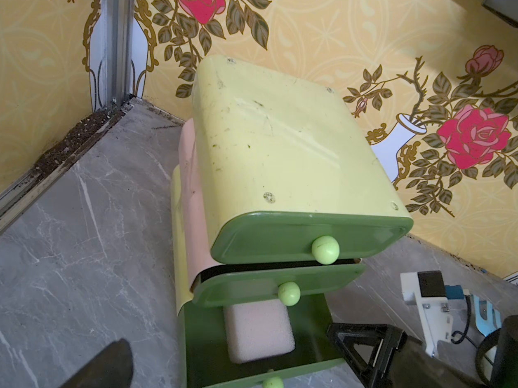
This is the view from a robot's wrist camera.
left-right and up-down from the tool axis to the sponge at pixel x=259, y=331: 0.1 cm right / 16.7 cm down
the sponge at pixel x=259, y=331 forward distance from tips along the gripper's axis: 14.7 cm
